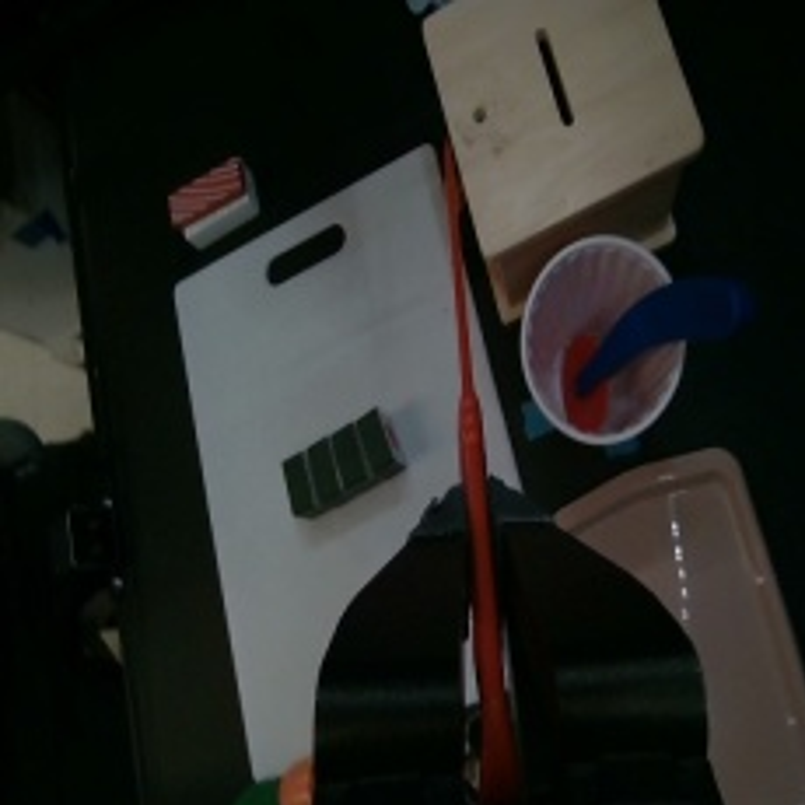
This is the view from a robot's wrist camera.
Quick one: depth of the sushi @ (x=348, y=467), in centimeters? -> From where the picture was taken, the sushi @ (x=348, y=467) is about 44.4 centimeters away.
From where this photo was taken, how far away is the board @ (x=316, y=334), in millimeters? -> The depth of the board @ (x=316, y=334) is 509 millimeters.
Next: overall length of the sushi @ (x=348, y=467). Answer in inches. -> The object referred to as the sushi @ (x=348, y=467) is roughly 3.7 inches long.
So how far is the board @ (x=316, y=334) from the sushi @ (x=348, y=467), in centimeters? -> distance from the board @ (x=316, y=334) to the sushi @ (x=348, y=467) is roughly 11.9 centimeters
